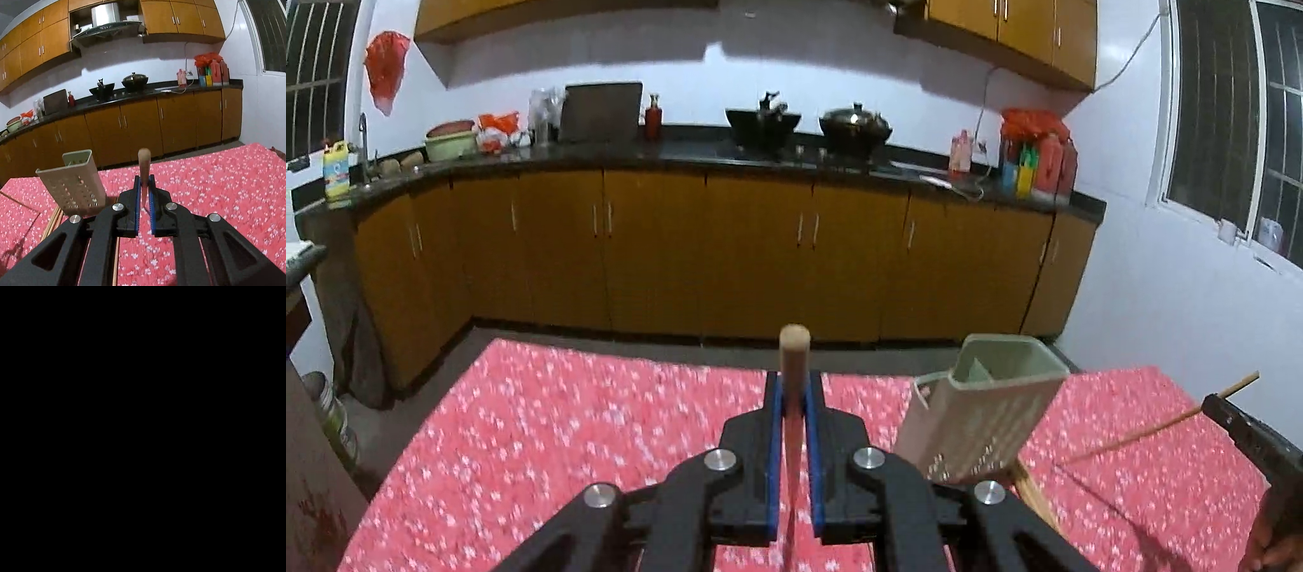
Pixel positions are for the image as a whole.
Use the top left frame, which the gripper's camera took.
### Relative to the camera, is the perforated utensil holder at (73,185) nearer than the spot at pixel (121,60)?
Yes.

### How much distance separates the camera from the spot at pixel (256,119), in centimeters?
126.2 cm.

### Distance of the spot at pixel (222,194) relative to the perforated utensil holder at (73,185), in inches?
13.5 in.

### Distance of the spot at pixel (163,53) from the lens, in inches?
65.5 in.

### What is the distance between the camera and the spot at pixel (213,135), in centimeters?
159.1 cm.

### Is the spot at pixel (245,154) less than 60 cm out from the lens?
Yes.

